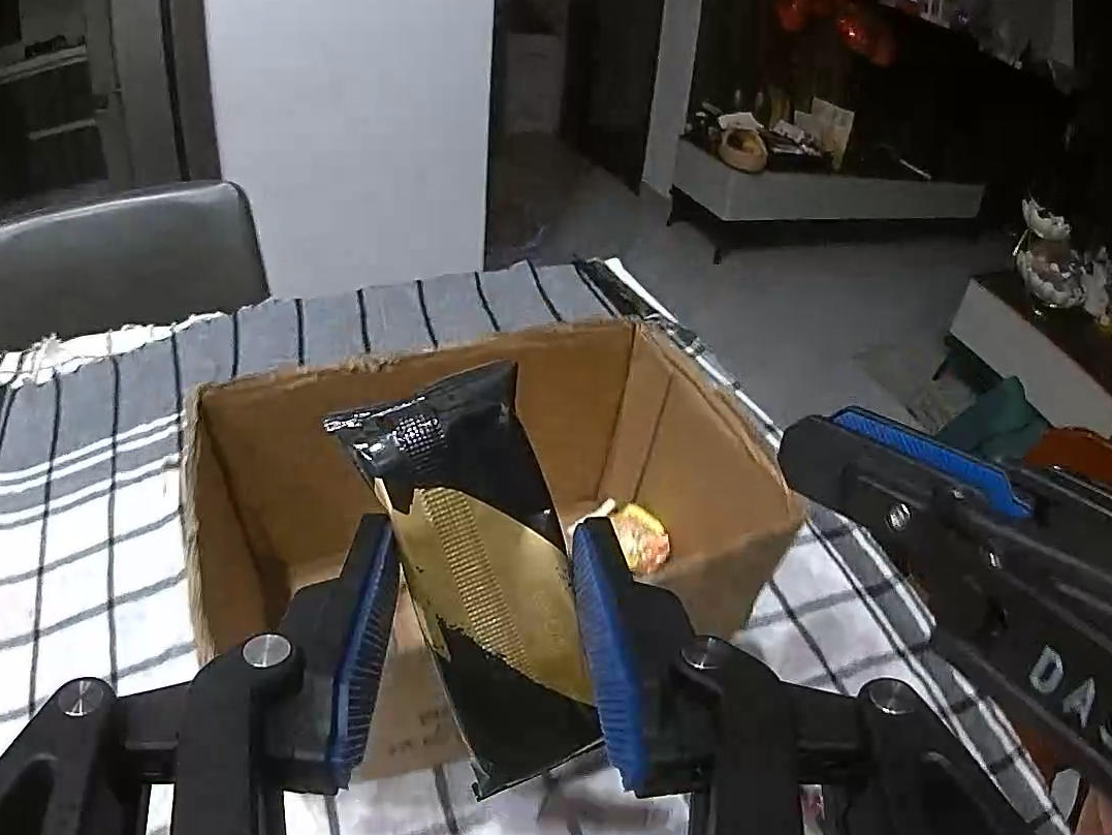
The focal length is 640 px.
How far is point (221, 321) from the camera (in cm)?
58.2
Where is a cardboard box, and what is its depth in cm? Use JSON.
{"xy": [622, 419], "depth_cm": 36.6}
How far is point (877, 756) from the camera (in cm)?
5.7
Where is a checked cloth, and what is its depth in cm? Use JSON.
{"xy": [48, 545], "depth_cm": 36.0}
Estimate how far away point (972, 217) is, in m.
2.73
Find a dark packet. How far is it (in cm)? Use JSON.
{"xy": [449, 461], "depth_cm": 12.0}
